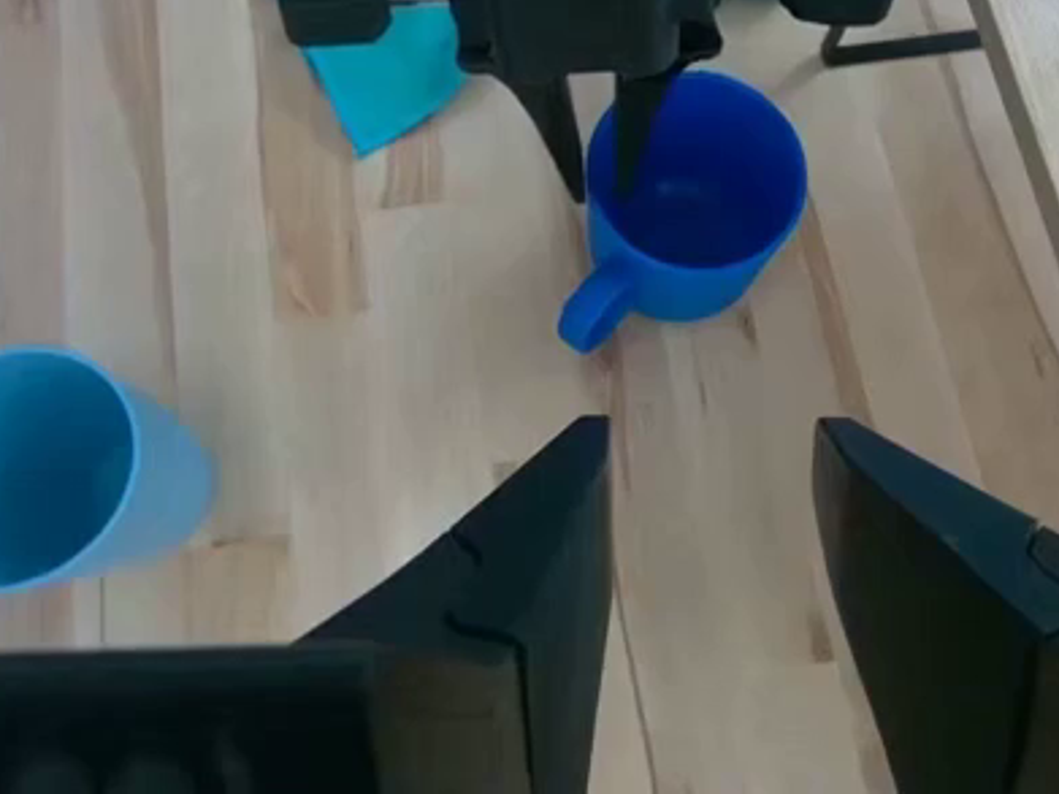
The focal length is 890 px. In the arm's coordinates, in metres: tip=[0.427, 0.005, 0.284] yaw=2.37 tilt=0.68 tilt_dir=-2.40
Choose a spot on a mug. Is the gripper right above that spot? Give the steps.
Mug: at (697, 201)
Where the gripper would land: (641, 553)
Offset right in the image ≈ 0.025 m
Offset up in the image ≈ 0.159 m
Image right, in the arm's axes = (cos(yaw), sin(yaw)) = (cos(2.37), sin(2.37)) = (-0.717, 0.697)
Image up, in the arm's axes = (-sin(yaw), cos(yaw)) = (-0.697, -0.717)
Move = offset right · image right + offset up · image up = 0.025 · (-0.717, 0.697) + 0.159 · (-0.697, -0.717) = (-0.129, -0.097) m
Target = tip + move = (0.427, 0.005) + (-0.129, -0.097) = (0.298, -0.092) m
Distance to move = √((-0.129)² + (-0.097)²) = 0.161 m
Lined up (within 0.02 m)? 0.161 ≥ 0.02, so no
